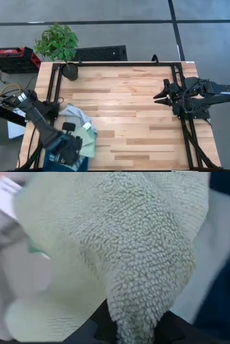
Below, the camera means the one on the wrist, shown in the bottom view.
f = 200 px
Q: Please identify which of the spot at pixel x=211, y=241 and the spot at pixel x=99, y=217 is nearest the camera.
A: the spot at pixel x=99, y=217
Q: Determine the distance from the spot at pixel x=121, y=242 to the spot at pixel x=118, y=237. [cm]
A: 0.3cm
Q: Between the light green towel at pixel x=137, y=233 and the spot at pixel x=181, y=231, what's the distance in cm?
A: 2.2cm
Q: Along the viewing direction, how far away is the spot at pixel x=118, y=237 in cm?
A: 9.6cm
